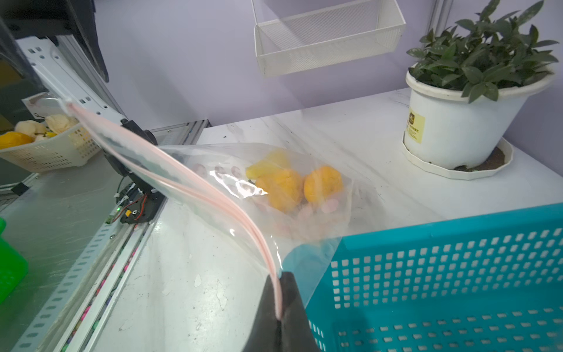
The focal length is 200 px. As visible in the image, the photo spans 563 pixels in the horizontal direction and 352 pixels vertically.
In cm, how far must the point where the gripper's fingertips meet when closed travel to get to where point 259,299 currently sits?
20.8

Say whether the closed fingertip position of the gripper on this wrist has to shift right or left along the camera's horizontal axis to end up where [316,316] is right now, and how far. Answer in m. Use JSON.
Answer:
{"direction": "right", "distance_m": 0.037}

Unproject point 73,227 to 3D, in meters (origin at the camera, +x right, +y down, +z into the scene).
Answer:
(-0.460, 0.112, 0.443)

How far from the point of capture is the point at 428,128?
1.102 feet

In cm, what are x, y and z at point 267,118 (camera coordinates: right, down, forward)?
(-3.3, -17.0, 65.1)

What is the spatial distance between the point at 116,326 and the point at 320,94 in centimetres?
70.5

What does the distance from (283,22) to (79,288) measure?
2.265ft

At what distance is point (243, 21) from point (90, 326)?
68.2cm

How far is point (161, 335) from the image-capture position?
0.260 m

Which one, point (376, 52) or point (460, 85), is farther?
point (376, 52)

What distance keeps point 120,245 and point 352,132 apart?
562mm

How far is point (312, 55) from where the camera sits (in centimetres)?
47.1

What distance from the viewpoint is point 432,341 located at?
0.206 meters

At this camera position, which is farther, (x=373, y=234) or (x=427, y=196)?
(x=427, y=196)

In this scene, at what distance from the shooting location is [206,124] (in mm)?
712

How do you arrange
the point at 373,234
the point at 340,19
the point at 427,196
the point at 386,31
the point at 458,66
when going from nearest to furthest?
the point at 373,234, the point at 458,66, the point at 427,196, the point at 386,31, the point at 340,19

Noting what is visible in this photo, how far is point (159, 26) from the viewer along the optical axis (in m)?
0.560

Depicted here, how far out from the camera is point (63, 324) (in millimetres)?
293

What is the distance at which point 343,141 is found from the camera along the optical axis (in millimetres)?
487

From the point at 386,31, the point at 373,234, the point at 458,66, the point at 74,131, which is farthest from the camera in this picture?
the point at 74,131

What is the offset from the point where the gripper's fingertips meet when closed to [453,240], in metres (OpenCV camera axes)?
(0.162, 0.007, 0.087)

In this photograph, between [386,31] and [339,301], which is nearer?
[339,301]

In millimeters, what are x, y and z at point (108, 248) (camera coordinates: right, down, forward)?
(-331, 135, 383)

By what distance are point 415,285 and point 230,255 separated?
0.830ft

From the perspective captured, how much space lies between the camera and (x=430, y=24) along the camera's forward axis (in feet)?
1.806

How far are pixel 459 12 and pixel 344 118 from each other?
0.371 meters

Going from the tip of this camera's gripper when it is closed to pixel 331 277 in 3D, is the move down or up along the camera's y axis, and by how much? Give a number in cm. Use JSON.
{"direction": "down", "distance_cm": 4.8}
